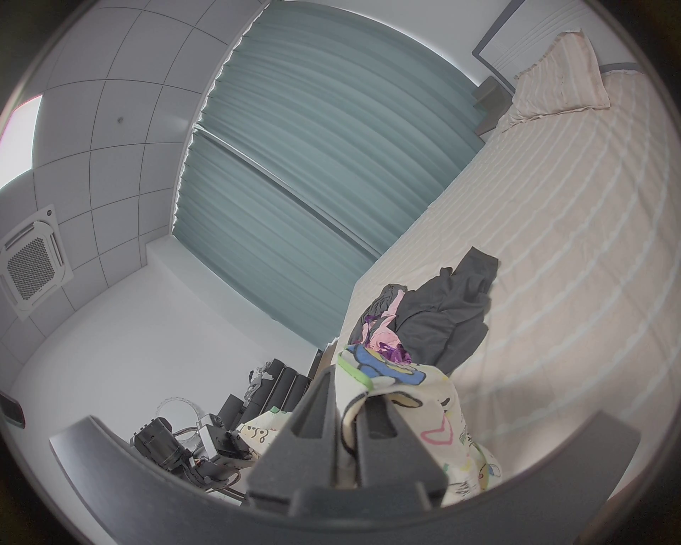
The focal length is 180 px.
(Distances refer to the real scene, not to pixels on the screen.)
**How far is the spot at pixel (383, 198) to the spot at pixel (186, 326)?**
roughly 266.1 cm

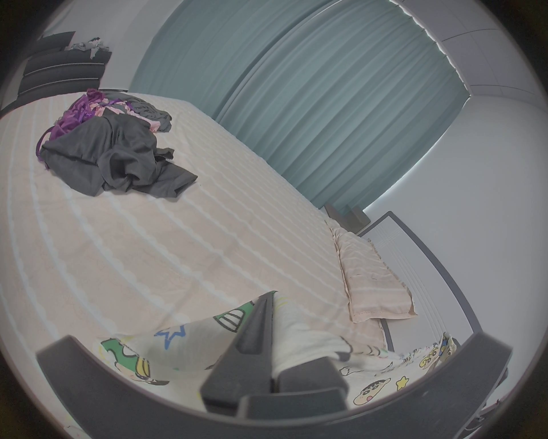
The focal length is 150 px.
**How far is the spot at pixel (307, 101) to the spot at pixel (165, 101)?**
roughly 110.2 cm

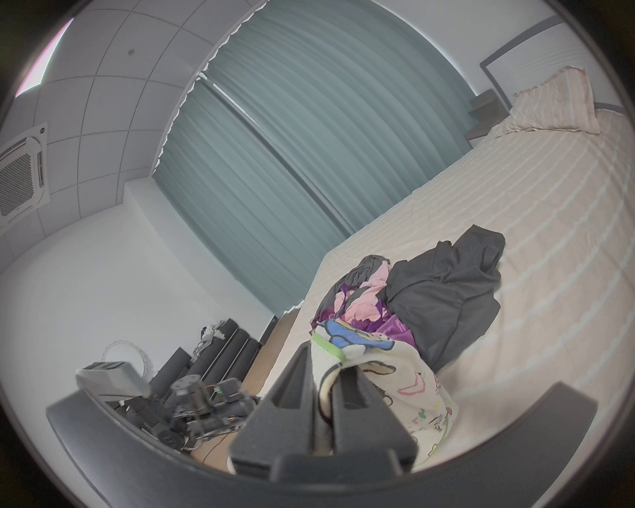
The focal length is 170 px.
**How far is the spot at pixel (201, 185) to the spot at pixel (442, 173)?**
roughly 233.4 cm

